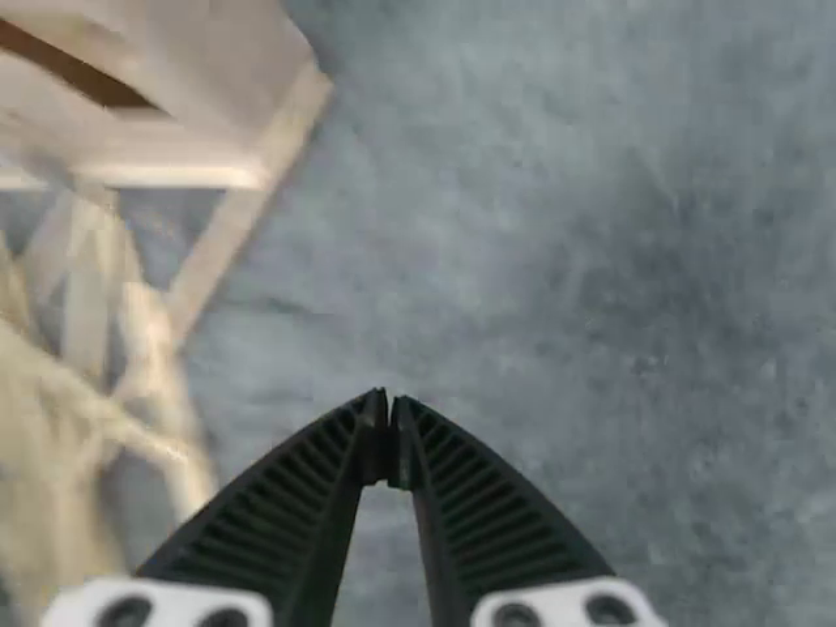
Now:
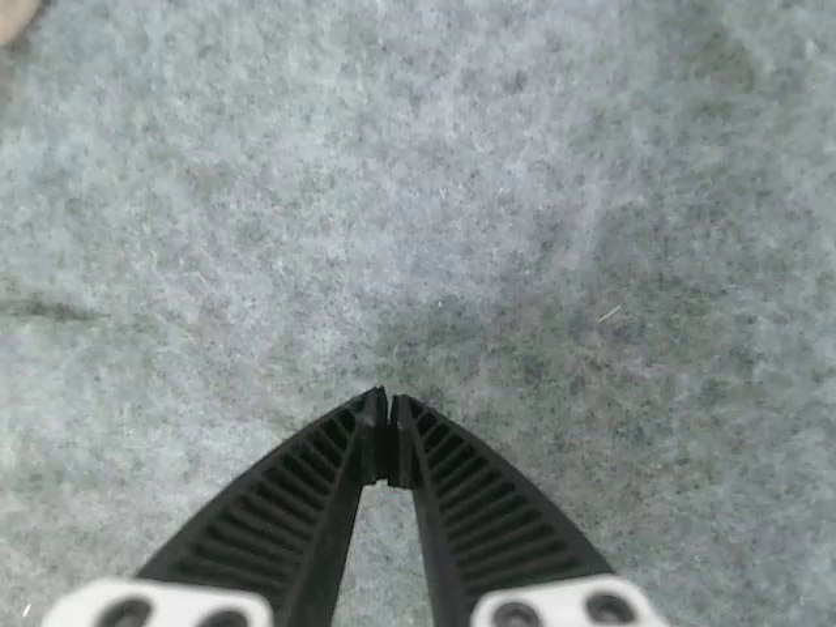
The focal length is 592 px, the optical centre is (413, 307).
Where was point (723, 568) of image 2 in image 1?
[641, 440]
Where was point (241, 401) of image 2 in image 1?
[367, 340]
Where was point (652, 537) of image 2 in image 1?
[600, 421]
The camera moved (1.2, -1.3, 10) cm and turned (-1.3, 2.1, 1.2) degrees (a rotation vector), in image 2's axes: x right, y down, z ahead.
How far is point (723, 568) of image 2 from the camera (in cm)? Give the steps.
Same point in image 1: (641, 440)
Lens distortion: small
Corrected for the turn = (641, 440) rotated by (1.3, -2.1, -1.2) degrees = (618, 420)
Disparity in y = 420 - 568 = -148 px
Pixels from centre = 420 - 307 = 113 px
Depth = (focal length * move down - pixels from centre * move ahead) / disparity = (592 * (-1.3) - 113 * 10) / (-148) = (-769.6 - 1130) / (-148) = -1899.6 / (-148) = 12.8 cm
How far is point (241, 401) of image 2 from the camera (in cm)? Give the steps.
Same point in image 1: (367, 340)
Lens distortion: small
Corrected for the turn = (367, 340) rotated by (1.3, -2.1, -1.2) degrees = (346, 328)
Disparity in x = 346 - 241 = 105 px
Pixels from centre = 346 - 413 = -67 px
Depth = (focal length * move right - pixels from centre * move ahead) / disparity = (592 * 1.2 - (-67) * 10) / 105 = (710.4 - (-670)) / 105 = 1380.4 / 105 = 13.1 cm
